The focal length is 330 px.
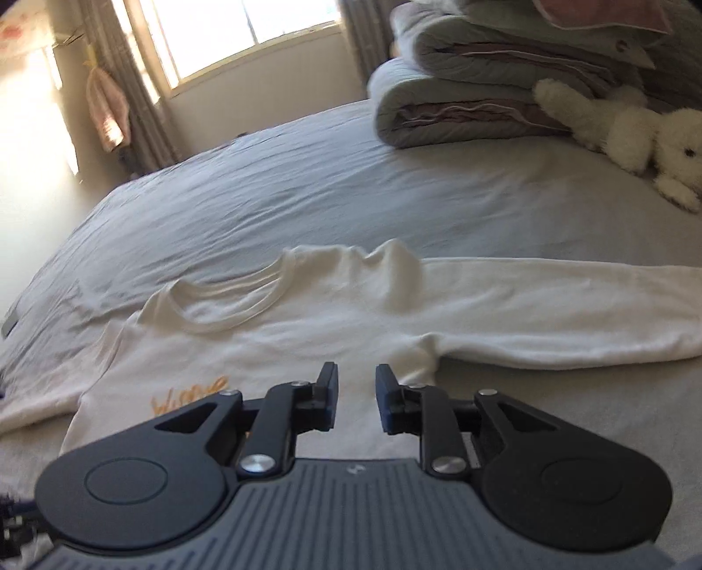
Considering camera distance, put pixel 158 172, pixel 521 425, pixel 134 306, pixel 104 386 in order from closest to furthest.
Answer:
pixel 521 425, pixel 104 386, pixel 134 306, pixel 158 172

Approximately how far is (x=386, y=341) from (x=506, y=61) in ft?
1.695

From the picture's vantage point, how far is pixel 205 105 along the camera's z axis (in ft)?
6.440

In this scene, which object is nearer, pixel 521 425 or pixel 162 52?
pixel 521 425

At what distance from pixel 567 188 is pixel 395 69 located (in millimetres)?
506

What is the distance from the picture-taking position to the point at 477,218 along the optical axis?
12.47 inches

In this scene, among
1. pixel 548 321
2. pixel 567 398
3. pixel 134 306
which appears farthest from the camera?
pixel 134 306

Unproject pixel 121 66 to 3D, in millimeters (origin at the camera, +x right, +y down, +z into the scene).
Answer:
(-1712, -1659, 1496)

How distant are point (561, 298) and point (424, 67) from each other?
452 millimetres

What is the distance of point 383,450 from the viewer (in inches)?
6.63

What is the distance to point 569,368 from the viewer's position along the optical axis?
0.564ft

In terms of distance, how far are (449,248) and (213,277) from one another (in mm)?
269

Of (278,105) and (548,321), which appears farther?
(278,105)

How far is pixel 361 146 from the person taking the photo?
2.033 feet

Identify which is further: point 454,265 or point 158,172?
point 158,172

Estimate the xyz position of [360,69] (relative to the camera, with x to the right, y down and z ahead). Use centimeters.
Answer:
(4.4, -144.6, 176.5)

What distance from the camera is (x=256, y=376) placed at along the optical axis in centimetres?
23.5

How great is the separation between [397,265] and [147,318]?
0.285 meters

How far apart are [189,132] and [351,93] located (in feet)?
4.124

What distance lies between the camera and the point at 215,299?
335 millimetres

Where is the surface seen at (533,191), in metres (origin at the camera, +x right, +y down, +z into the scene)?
(0.209, -0.116, 0.326)

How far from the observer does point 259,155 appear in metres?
0.807

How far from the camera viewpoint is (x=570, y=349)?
0.181m
